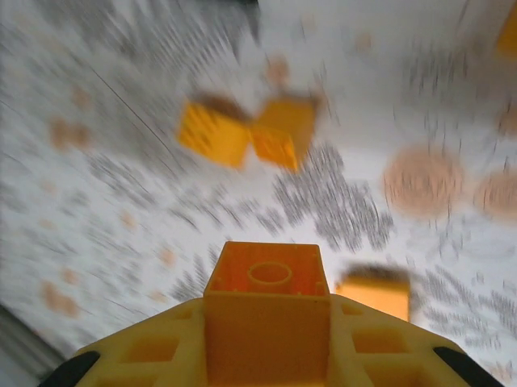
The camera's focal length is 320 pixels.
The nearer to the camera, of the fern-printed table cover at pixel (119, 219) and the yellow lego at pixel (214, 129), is the yellow lego.
